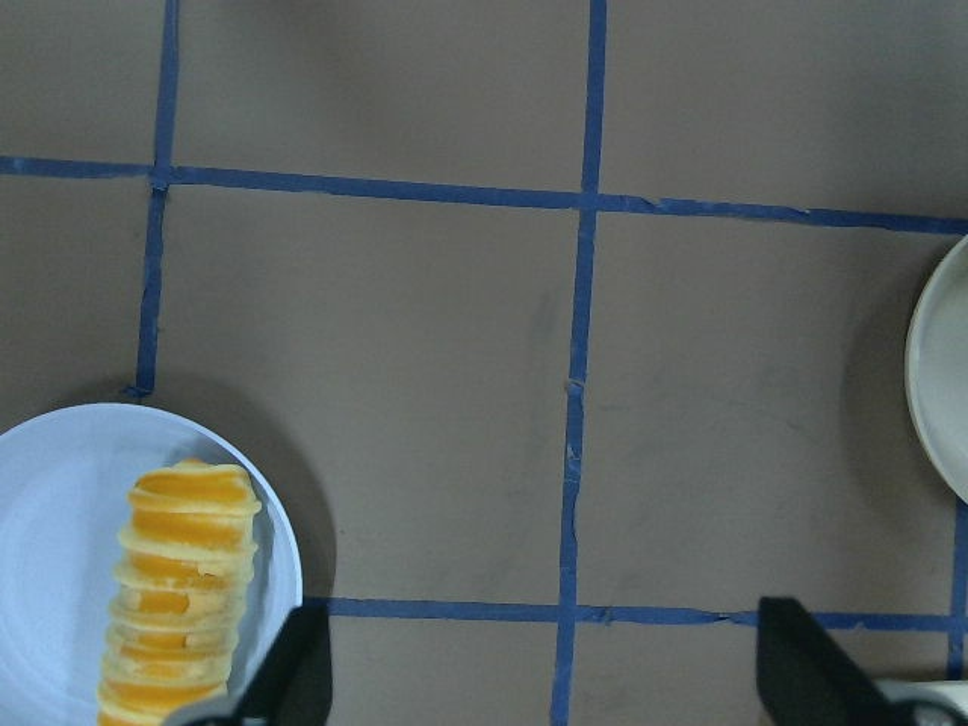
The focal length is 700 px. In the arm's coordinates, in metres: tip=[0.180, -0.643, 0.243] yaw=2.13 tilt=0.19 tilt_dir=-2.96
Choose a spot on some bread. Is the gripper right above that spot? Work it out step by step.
Bread: pixel (174, 620)
Where the gripper would land: (484, 496)
Gap right in the image: about -0.154 m
Gap up in the image: about -0.051 m
Image right, in the arm's axes = (cos(yaw), sin(yaw)) = (cos(2.13), sin(2.13)) = (-0.531, 0.848)
Image up, in the arm's axes = (-sin(yaw), cos(yaw)) = (-0.848, -0.531)
Move = gap right * image right + gap up * image up = -0.154 * (-0.531, 0.848) + (-0.051) * (-0.848, -0.531) = (0.125, -0.104) m
New position = tip + move = (0.180, -0.643) + (0.125, -0.104) = (0.305, -0.747) m
Distance to move = sqrt(0.125^2 + (-0.104)^2) = 0.163 m
Lined up (within 0.02 m)? 0.163 >= 0.02, so no
